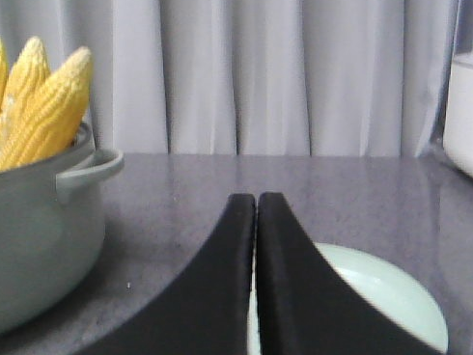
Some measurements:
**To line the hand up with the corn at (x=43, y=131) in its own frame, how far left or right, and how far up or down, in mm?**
Left 174 millimeters, down 91 millimeters

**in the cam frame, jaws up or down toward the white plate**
Down

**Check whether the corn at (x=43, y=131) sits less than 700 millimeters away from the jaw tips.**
Yes

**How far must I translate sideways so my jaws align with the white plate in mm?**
Right 116 millimeters

